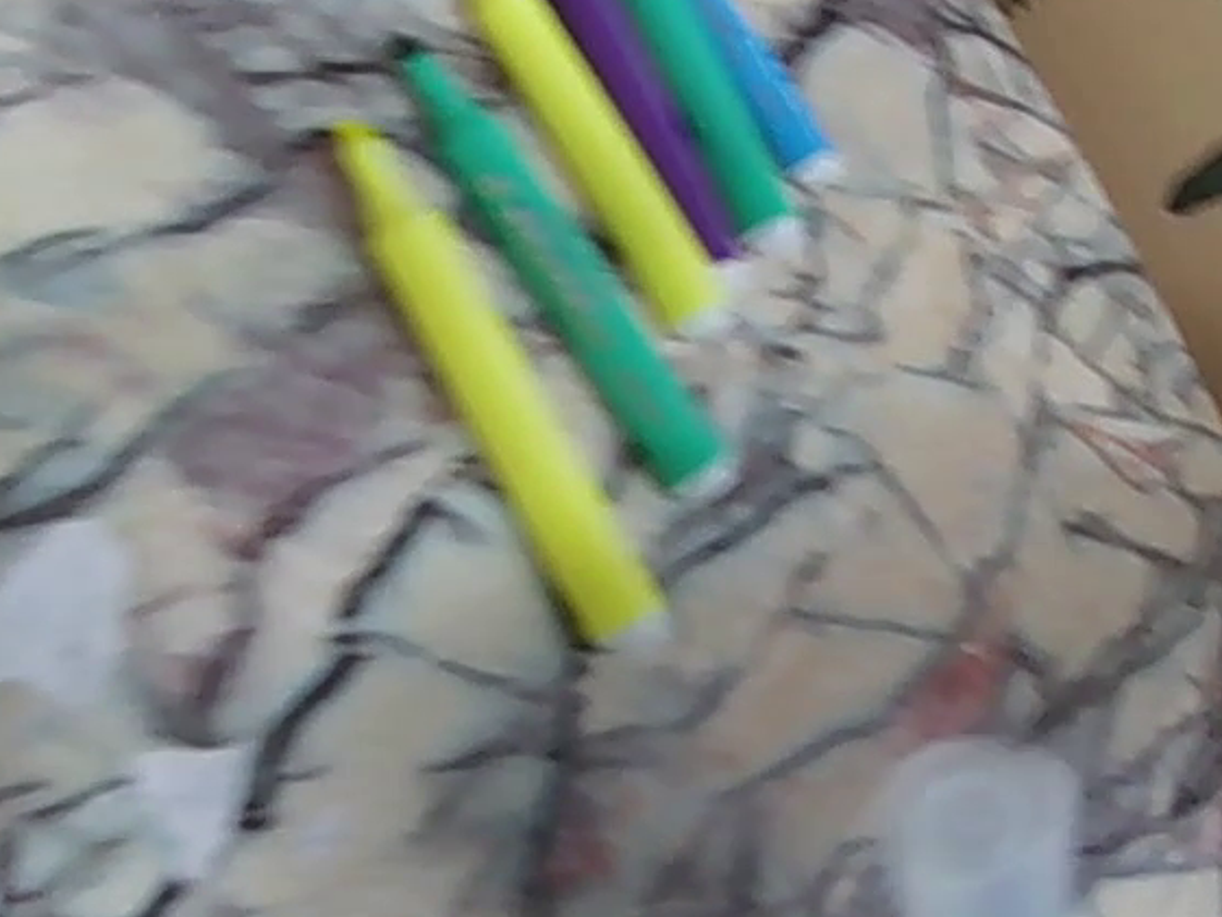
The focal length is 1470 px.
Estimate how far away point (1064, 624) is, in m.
0.436
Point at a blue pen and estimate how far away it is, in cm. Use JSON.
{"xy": [796, 136], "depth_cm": 39.7}
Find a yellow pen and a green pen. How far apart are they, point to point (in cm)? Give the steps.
Yellow pen: pixel (571, 530), depth ≈ 28.8 cm
Green pen: pixel (523, 221), depth ≈ 31.1 cm
Gap in the image plane ≈ 6.9 cm
Depth gap = 31.1 − 28.8 = 2.3 cm
Straight-line distance = √(gap in the image plane² + depth gap²) = √(6.9² + 2.3²) = 7.3 cm
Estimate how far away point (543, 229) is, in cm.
31.2
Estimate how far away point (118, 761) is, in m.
0.217
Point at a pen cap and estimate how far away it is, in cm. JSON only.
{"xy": [950, 857], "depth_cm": 11.4}
